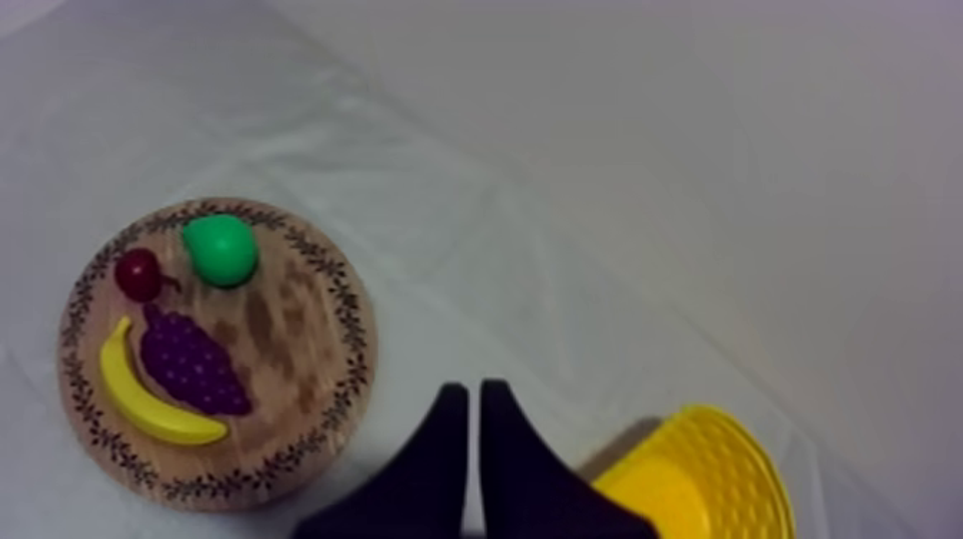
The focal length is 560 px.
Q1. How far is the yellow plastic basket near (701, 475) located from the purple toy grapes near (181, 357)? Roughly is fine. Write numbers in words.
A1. four hundred eighty-two millimetres

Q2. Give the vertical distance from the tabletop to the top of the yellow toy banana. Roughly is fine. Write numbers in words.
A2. thirty-four millimetres

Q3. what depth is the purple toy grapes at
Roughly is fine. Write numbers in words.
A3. three hundred eighty-nine millimetres

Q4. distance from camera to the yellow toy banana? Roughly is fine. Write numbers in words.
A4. three hundred seventy-two millimetres

